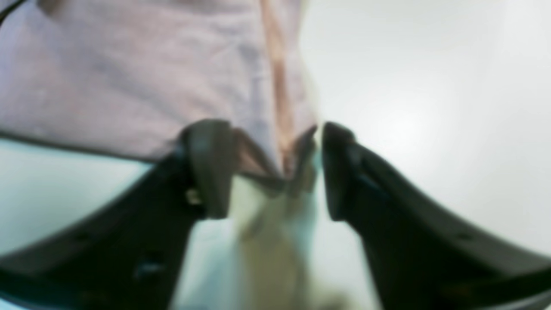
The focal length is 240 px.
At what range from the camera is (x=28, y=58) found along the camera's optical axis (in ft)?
0.373

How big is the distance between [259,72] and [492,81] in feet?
0.412

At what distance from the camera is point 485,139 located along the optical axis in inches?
4.87

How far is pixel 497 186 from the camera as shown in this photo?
0.402 ft

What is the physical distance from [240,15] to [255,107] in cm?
5.2

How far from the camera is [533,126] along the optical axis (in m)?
0.126

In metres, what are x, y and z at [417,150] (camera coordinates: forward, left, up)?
(0.121, -0.073, 0.003)

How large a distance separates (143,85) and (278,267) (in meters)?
0.106

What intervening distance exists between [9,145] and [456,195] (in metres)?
0.223

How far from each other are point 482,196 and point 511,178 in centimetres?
1.9

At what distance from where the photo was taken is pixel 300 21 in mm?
122

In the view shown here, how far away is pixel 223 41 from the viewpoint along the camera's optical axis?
11.2 centimetres

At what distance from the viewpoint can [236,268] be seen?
110mm

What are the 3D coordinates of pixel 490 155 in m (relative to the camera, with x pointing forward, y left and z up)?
(0.123, -0.113, 0.000)

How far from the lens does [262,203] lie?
11.4cm

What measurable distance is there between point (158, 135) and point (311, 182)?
0.075 m

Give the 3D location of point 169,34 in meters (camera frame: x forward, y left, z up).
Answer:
(0.111, 0.051, 0.057)

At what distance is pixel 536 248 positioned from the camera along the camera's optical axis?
0.400 feet
